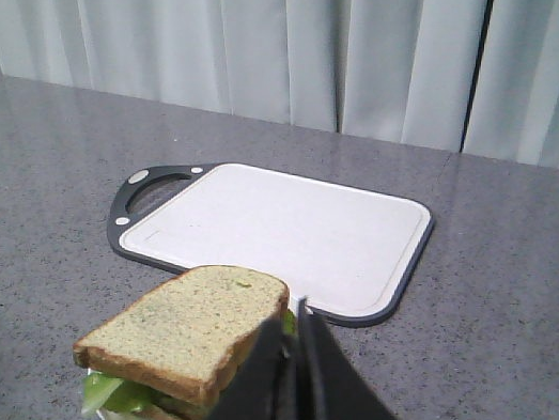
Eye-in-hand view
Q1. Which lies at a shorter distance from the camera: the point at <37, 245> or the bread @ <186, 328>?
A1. bread @ <186, 328>

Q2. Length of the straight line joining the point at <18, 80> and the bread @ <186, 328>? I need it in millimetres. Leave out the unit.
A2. 952

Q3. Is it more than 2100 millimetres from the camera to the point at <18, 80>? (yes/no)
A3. no

